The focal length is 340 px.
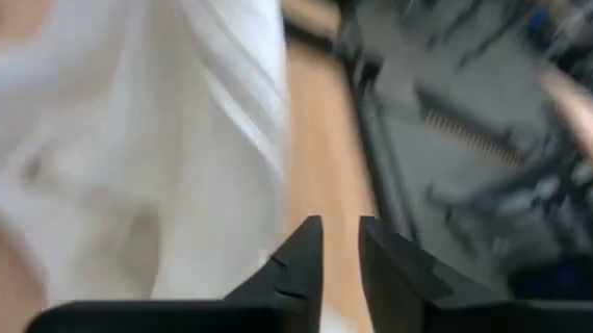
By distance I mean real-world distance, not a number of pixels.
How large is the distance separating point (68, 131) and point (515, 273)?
2482 mm

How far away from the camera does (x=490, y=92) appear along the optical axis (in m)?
3.678

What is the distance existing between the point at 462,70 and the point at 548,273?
241.3 cm

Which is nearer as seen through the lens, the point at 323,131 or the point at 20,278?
the point at 20,278

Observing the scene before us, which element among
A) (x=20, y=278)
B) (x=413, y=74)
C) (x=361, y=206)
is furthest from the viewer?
(x=413, y=74)

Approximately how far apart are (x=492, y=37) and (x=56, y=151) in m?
4.487

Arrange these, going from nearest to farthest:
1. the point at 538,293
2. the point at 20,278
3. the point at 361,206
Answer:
the point at 20,278 < the point at 361,206 < the point at 538,293

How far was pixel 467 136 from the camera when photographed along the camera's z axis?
286.6 cm

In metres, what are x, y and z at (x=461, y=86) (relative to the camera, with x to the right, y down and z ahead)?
(1.678, -0.810, 3.363)

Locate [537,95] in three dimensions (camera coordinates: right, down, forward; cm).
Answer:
(270.3, -80.2, 366.0)

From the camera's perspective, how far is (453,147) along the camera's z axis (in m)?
2.632

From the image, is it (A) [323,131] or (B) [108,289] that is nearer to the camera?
(B) [108,289]

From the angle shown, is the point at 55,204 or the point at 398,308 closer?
the point at 398,308

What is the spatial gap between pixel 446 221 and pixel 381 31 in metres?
1.847

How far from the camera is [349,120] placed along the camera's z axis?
589 mm

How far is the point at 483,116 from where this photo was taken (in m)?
3.254

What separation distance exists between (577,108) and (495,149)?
4.856ft

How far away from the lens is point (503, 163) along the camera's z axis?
9.681 ft

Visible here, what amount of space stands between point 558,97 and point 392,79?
1261 millimetres

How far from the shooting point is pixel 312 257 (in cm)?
7.6

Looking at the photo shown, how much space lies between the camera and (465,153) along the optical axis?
8.809 ft

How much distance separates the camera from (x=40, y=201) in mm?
295

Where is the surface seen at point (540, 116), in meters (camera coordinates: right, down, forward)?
(2.670, -0.554, 3.564)
